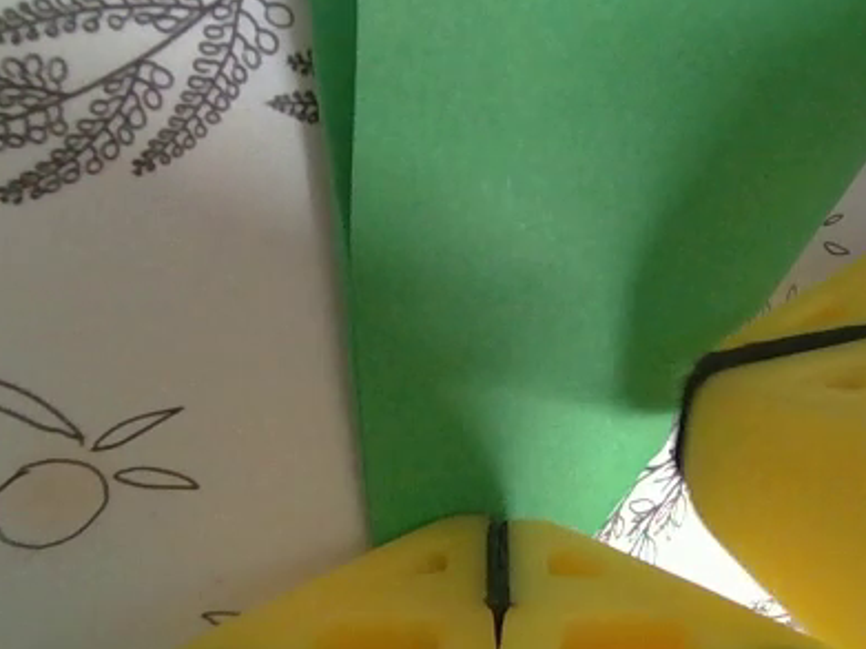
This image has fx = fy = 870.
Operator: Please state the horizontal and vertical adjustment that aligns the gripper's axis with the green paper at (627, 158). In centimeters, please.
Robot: About 1.3 centimetres right and 4.3 centimetres up.
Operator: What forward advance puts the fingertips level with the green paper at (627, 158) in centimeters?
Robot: Approximately 1.1 centimetres.
